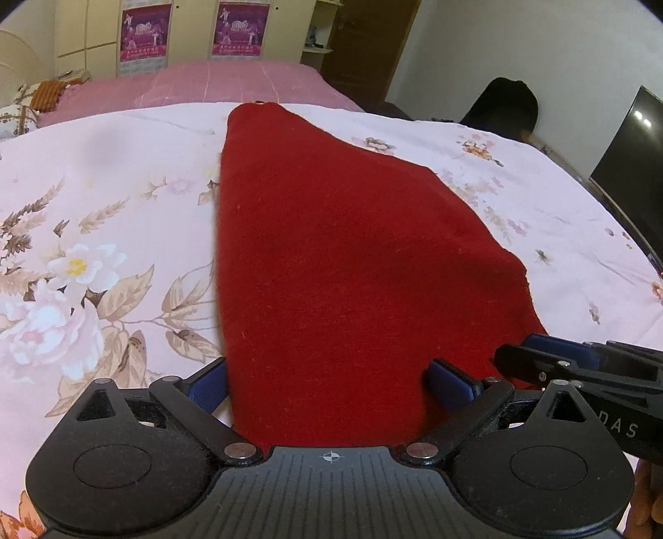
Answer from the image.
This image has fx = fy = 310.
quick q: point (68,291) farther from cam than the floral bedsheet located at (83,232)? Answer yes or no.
no
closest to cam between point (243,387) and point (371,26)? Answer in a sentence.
The nearer one is point (243,387).
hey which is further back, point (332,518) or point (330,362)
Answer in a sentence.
That would be point (330,362).
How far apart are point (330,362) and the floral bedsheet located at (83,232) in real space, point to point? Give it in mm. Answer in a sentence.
The distance is about 221 mm.
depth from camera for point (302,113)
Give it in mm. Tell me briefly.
414 mm from the camera.
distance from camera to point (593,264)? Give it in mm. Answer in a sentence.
I'd estimate 349 mm.
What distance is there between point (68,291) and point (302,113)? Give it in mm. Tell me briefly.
Just about 393 mm.
